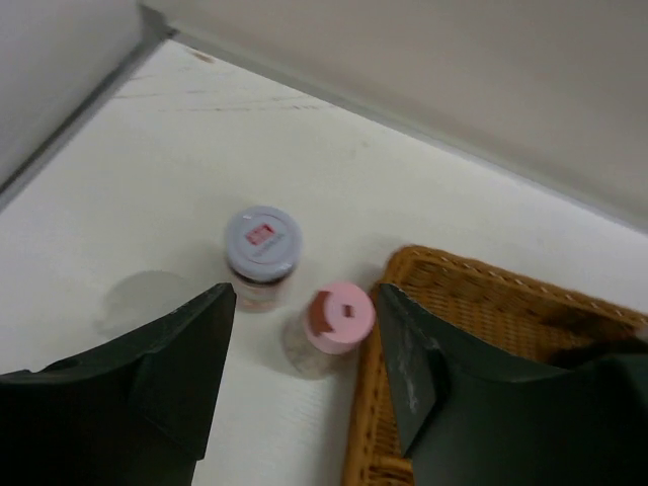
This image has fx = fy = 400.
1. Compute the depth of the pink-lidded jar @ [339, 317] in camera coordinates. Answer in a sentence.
The depth is 0.282 m.
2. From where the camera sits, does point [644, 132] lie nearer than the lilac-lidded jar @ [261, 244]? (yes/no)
No
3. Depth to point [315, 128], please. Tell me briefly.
0.501 m.
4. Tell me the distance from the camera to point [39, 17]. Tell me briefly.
0.414 m or so.
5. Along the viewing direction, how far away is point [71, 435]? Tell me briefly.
0.057 m or so.
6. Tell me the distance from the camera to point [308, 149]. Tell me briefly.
Looks like 0.484 m.
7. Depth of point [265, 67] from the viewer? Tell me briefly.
Depth: 0.543 m.
